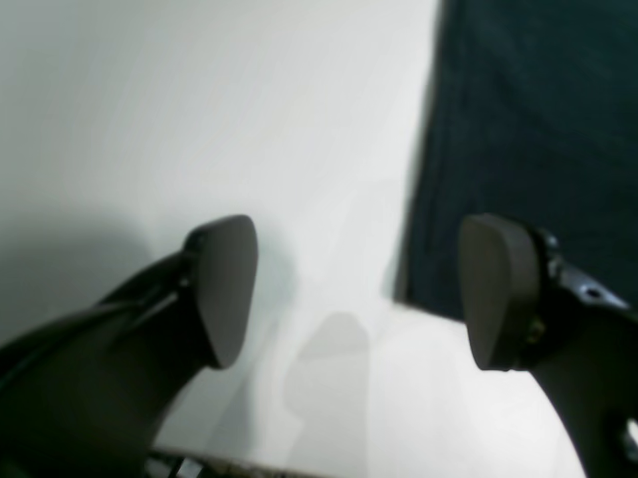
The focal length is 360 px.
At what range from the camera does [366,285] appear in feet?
0.589

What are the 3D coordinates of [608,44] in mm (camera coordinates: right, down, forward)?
(223, -151, 252)

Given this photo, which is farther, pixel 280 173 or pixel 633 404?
pixel 280 173

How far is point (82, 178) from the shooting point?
180mm

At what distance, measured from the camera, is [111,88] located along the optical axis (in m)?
0.194

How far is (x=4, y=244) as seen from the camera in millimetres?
168

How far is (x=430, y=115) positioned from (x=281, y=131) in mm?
89

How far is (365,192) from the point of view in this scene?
0.643ft

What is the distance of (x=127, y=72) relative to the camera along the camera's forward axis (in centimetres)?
19.8

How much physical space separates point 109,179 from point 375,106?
5.65 inches

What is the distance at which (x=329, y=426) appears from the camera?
6.22 inches

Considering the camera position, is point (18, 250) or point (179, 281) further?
point (18, 250)

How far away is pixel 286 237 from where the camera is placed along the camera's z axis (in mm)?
185

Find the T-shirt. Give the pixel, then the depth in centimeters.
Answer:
[597,146], 22.4 centimeters

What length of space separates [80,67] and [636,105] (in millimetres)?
355

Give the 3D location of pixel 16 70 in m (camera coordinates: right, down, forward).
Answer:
(-0.144, -0.081, 0.190)

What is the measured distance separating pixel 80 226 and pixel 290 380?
117 mm
